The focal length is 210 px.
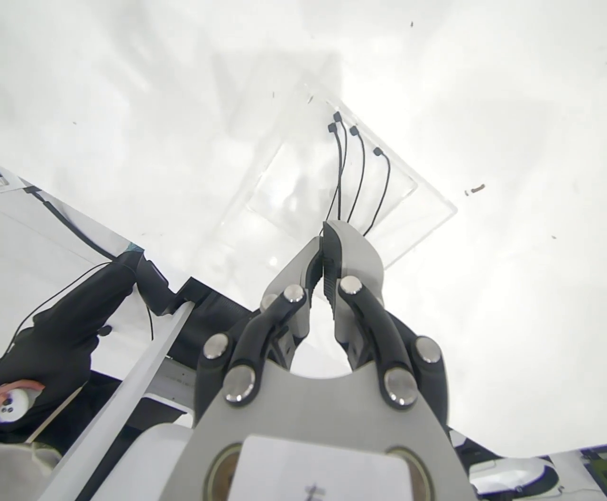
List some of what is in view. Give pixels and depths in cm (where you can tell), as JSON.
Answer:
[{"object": "tray", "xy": [294, 189], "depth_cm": 14.6}, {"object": "zip ties", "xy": [363, 164]}]

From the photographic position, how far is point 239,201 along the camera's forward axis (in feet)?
0.500

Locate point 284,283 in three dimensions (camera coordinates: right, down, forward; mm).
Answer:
(-16, 22, 94)

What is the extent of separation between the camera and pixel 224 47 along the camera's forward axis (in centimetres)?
11.0

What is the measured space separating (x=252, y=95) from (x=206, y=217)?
9.1cm

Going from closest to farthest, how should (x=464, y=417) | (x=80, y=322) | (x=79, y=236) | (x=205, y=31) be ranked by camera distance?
(x=205, y=31) → (x=464, y=417) → (x=80, y=322) → (x=79, y=236)

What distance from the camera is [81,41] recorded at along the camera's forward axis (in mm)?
110

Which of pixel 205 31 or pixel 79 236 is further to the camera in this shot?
pixel 79 236

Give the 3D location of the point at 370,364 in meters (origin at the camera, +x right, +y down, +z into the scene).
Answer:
(0.015, 0.039, 0.063)

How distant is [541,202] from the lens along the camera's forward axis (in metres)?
0.143

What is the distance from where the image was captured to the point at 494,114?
0.119 m

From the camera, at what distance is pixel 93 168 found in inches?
5.66

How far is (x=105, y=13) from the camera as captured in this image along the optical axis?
0.104 metres

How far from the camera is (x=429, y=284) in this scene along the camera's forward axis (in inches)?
7.24

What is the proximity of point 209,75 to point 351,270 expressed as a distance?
0.130m

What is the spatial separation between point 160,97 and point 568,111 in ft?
0.757

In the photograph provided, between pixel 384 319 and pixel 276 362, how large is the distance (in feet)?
0.133

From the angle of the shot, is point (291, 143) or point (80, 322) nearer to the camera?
point (291, 143)
